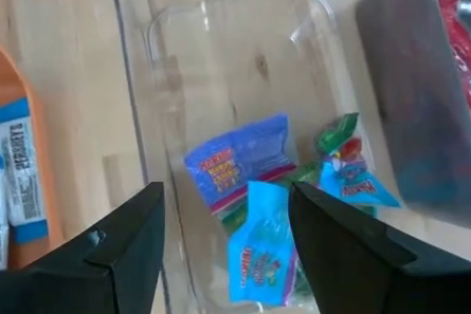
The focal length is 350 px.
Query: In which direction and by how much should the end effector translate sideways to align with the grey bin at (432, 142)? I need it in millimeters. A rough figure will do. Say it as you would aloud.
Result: Right one hundred twenty-five millimetres
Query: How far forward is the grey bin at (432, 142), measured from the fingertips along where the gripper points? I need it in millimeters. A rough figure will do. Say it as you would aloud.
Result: Ninety-five millimetres
